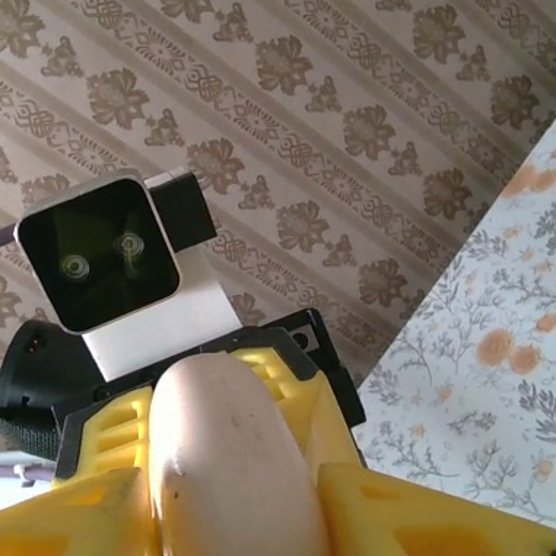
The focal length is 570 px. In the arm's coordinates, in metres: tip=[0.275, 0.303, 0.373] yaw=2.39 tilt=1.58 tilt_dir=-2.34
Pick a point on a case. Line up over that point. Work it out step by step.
Case: pixel (228, 486)
Spot straight below the gripper: (231, 491)
Gap right in the image ≈ 0.009 m
Gap up in the image ≈ -0.011 m
Image right, in the arm's axes = (cos(yaw), sin(yaw)) = (cos(2.39), sin(2.39)) = (-0.731, 0.683)
Image up, in the arm's axes = (-sin(yaw), cos(yaw)) = (-0.683, -0.731)
Move = gap right · image right + gap up · image up = 0.009 · (-0.731, 0.683) + (-0.011) · (-0.683, -0.731) = (0.001, 0.014) m
Target = tip + move = (0.275, 0.303) + (0.001, 0.014) = (0.276, 0.317) m
Distance to move = √(0.001² + 0.014²) = 0.014 m
Lined up before the move (within 0.02 m)? 0.014 < 0.02, so yes
